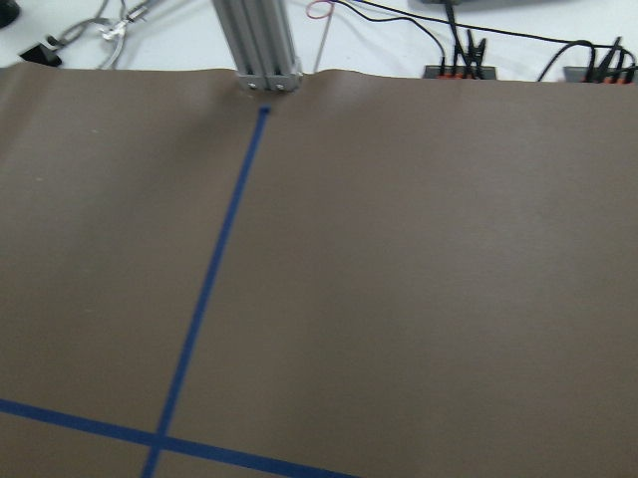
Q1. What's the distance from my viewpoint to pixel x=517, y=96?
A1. 46.8 cm.

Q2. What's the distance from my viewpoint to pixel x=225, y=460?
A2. 35.9 cm.

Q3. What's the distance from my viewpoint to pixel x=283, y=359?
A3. 38.6 cm.

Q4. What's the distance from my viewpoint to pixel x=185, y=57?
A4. 70.1 cm.

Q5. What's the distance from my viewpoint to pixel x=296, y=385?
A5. 37.6 cm.

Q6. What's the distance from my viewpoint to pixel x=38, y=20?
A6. 78.3 cm.

